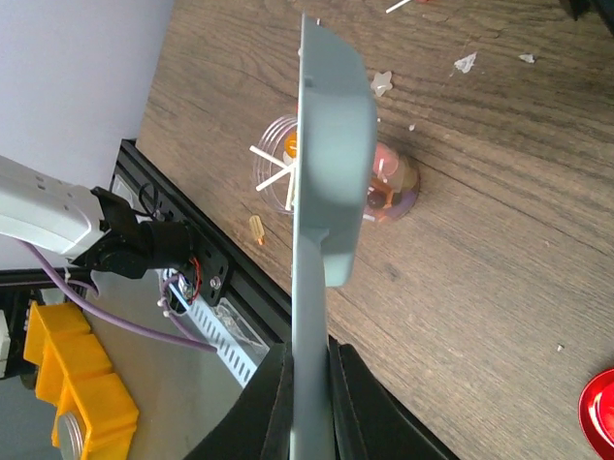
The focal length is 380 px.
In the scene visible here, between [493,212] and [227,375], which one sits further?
[227,375]

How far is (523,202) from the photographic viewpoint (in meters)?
0.254

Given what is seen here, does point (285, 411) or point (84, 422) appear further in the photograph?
point (84, 422)

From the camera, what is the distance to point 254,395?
67 millimetres

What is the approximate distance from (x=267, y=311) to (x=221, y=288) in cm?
7.6

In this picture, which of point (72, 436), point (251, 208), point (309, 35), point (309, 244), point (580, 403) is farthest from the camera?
point (72, 436)

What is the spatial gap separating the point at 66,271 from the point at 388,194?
2.312 feet

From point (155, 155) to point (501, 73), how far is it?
0.509 metres

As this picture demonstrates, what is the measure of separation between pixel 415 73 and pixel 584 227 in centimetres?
17.0

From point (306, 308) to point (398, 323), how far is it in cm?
23.9

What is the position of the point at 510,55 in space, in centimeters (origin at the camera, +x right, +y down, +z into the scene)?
(14.2, -12.2, 26.1)

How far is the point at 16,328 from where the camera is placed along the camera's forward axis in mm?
1151

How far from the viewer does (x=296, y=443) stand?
7.2cm

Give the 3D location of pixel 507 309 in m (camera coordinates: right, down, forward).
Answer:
(0.138, 0.055, 0.259)

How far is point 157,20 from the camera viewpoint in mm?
631

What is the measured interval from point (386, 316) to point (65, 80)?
60.7 cm

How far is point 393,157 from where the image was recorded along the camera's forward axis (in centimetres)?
28.1

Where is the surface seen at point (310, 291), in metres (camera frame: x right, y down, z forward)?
(0.001, 0.016, 0.098)

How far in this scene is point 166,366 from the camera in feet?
1.841

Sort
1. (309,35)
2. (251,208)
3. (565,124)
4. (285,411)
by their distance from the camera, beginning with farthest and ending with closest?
(251,208)
(565,124)
(309,35)
(285,411)

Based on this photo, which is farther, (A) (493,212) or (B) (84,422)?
(B) (84,422)

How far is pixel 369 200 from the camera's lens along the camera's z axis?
264 mm

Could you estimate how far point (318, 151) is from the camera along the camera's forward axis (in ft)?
0.349
